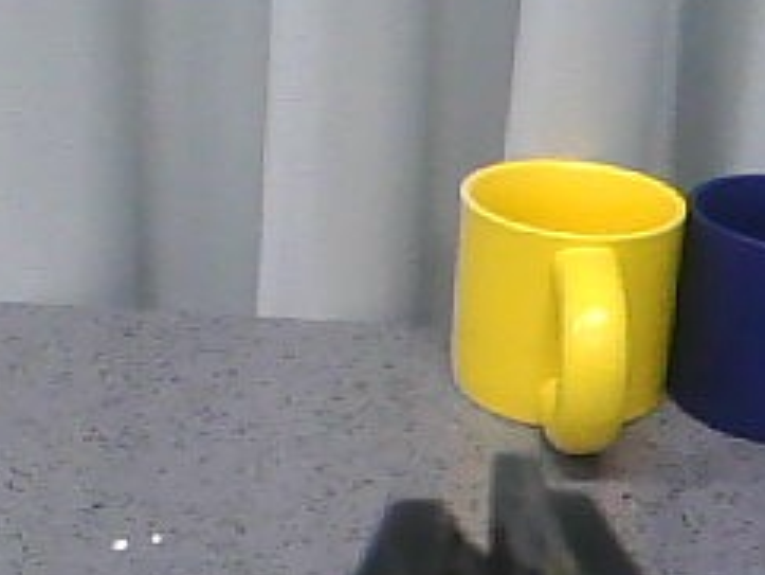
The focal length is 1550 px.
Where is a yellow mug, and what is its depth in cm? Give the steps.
Location: (566, 243)
Edges: (455, 299), (670, 312)
Span in the image = √((670 - 455)² + (312 - 299)²) = 215 px
Physical span ≈ 8.4 cm
Depth = focal length · physical span / span in the image = 1550 · 8.4 / 215 = 60.6 cm
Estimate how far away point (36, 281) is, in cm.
68.1
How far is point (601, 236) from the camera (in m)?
0.57
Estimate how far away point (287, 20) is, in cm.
63.3
